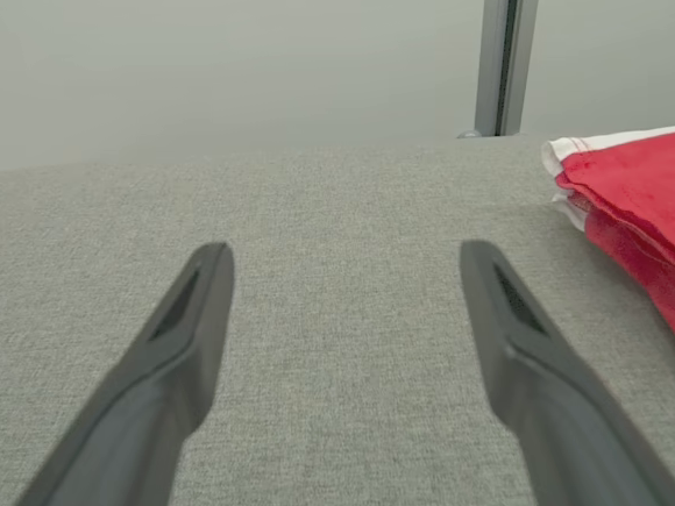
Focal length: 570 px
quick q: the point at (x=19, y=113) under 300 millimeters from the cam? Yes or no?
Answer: no
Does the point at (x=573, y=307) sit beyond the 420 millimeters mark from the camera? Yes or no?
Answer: no
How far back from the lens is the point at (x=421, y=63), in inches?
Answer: 28.9 inches
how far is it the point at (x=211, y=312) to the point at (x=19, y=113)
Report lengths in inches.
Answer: 32.3 inches
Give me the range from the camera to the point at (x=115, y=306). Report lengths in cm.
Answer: 29.3 centimeters
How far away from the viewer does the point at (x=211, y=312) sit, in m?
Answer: 0.090 meters
